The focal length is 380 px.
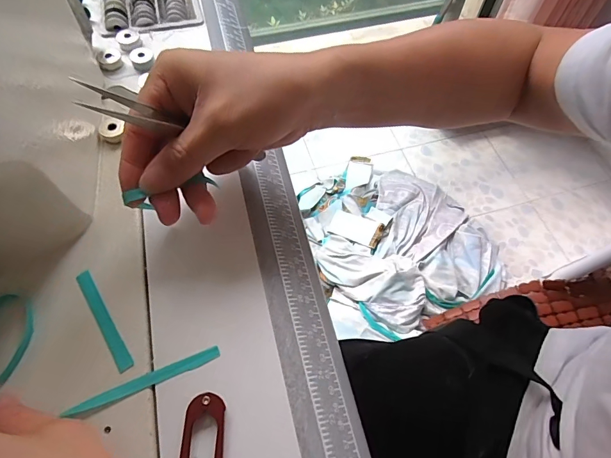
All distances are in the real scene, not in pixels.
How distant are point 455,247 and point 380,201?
9.28 inches

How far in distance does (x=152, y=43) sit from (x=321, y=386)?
33.9 cm

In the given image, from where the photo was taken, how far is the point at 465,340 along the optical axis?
433mm

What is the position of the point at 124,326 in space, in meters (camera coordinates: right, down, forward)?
(-0.114, 0.061, 0.241)

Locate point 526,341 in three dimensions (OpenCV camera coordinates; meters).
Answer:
(0.241, 0.122, 0.417)

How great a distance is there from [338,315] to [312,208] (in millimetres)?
316

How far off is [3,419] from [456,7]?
5.229 ft

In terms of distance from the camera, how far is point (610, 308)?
0.56 m

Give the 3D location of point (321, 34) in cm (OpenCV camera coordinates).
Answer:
(5.2, -64.3, 126.8)

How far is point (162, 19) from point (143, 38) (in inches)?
1.20

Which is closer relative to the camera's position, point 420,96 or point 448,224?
point 420,96

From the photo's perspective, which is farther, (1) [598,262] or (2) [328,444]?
(1) [598,262]

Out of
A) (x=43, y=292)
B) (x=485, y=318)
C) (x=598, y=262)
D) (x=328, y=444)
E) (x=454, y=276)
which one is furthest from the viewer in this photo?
(x=454, y=276)

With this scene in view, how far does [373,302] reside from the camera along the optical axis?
3.035 ft

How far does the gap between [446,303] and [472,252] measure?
176mm

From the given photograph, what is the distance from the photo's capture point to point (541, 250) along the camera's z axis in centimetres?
111.2

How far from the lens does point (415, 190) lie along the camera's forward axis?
1.12 metres

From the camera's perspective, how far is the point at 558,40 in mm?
306

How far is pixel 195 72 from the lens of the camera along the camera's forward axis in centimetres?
21.3

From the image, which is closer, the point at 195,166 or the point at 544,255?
the point at 195,166

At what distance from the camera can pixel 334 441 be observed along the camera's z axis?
0.720 feet

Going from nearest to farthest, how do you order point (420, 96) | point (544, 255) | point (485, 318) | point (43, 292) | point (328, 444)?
point (328, 444) < point (43, 292) < point (420, 96) < point (485, 318) < point (544, 255)

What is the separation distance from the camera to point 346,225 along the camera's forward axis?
3.377 feet
